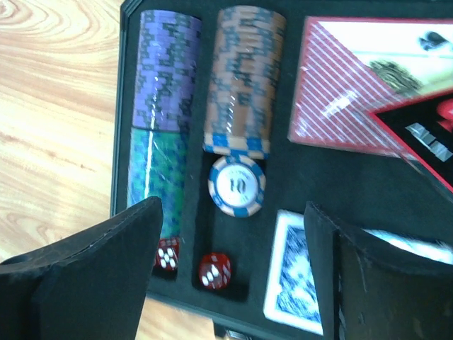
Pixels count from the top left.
Left of the end effector or right of it, where's the case at [369, 188]?
Right.

